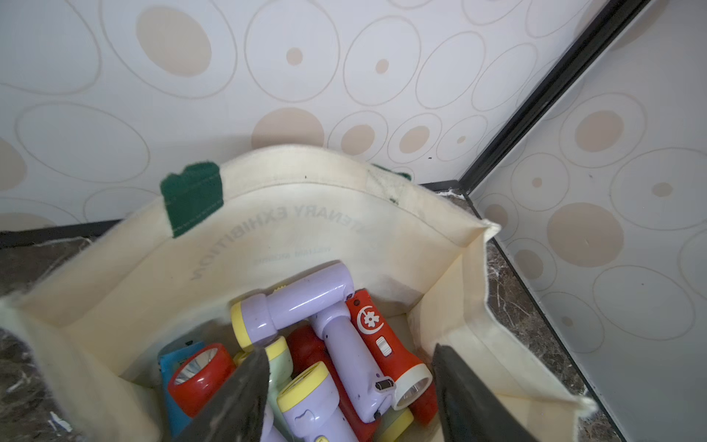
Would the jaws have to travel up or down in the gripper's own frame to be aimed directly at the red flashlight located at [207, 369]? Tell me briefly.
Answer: It's down.
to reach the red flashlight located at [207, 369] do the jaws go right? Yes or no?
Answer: no
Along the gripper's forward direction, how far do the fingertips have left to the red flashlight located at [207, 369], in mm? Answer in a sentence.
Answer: The forward offset of the red flashlight located at [207, 369] from the gripper's fingertips along the gripper's axis is 62 mm.
